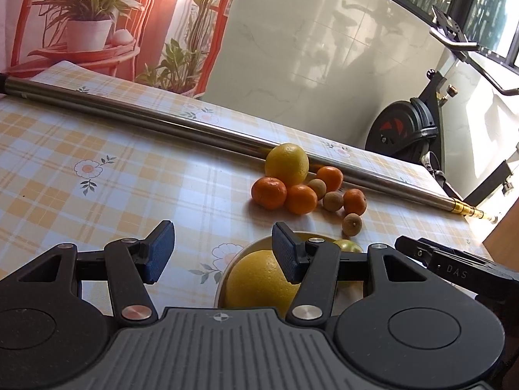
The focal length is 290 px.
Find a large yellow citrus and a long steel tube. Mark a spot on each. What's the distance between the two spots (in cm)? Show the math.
Large yellow citrus: pixel (285, 161), depth ≈ 34.1 cm
Long steel tube: pixel (165, 123), depth ≈ 37.8 cm
Gap in the image plane ≈ 15.9 cm
Depth gap = 37.8 - 34.1 = 3.7 cm
Straight-line distance = √(gap in the image plane² + depth gap²) = √(15.9² + 3.7²) = 16.3 cm
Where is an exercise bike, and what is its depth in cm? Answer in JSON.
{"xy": [406, 132], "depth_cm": 115.8}
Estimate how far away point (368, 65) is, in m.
1.387
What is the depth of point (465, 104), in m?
1.056
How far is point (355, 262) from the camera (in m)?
0.090
